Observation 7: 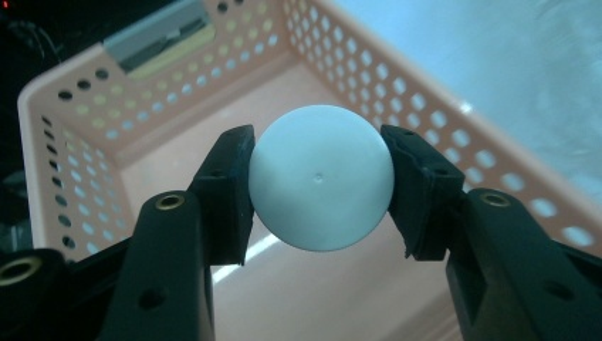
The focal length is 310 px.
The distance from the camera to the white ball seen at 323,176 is 89 mm.
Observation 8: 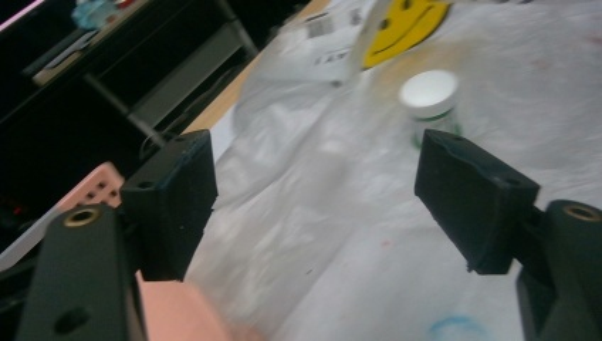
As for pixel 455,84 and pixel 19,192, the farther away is pixel 19,192.
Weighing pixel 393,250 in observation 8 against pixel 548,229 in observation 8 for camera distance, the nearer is pixel 548,229 in observation 8.
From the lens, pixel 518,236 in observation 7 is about 62 mm away.
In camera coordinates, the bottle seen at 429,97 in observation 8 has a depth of 226 mm.
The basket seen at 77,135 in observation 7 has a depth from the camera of 241 mm.
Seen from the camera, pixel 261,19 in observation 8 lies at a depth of 2068 mm.
